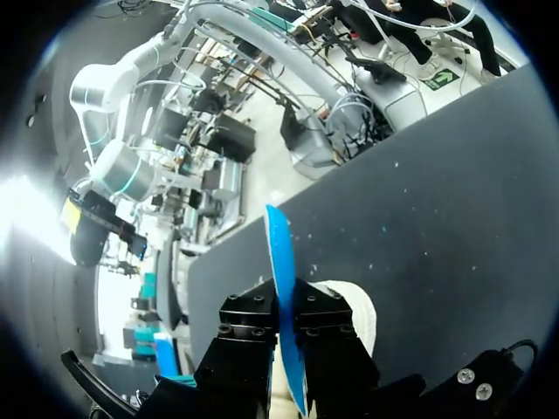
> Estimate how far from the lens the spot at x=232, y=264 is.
In this image, the depth of the spot at x=232, y=264 is roughly 339 mm.
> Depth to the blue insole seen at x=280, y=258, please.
Seen from the camera, the blue insole seen at x=280, y=258 lies at a depth of 105 mm.
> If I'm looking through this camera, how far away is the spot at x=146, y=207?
The spot at x=146, y=207 lies at roughly 2914 mm from the camera.
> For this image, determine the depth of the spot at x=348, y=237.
The spot at x=348, y=237 appears at a camera distance of 177 mm.
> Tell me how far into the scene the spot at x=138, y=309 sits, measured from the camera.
In this image, the depth of the spot at x=138, y=309 is roughly 2560 mm.
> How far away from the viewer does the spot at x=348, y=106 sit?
The spot at x=348, y=106 lies at roughly 760 mm from the camera.
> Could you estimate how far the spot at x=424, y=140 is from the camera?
Looking through the camera, the spot at x=424, y=140 is about 131 mm away.
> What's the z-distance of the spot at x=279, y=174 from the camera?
Along the camera's viewing axis, the spot at x=279, y=174 is 1541 mm out.
